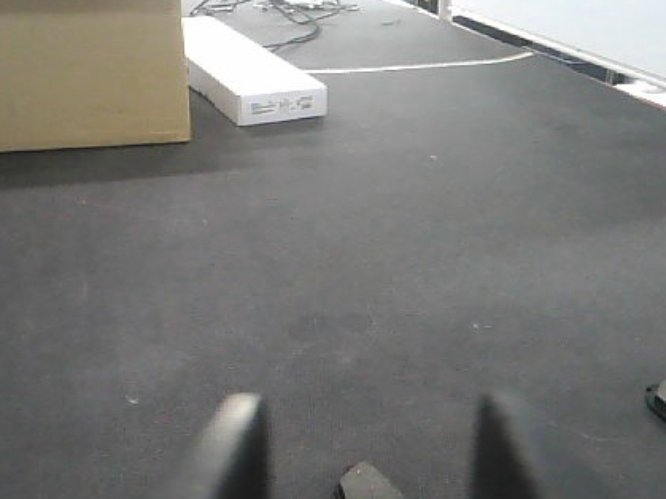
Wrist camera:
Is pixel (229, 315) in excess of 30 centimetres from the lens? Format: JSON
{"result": true}
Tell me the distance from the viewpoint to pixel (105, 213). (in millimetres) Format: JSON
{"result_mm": 847}
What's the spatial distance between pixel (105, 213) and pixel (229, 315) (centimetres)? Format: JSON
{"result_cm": 25.9}
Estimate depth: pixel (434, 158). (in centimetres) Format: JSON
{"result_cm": 102.6}
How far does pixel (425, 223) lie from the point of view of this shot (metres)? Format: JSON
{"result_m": 0.836}
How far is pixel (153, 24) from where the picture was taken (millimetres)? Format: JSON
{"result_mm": 973}
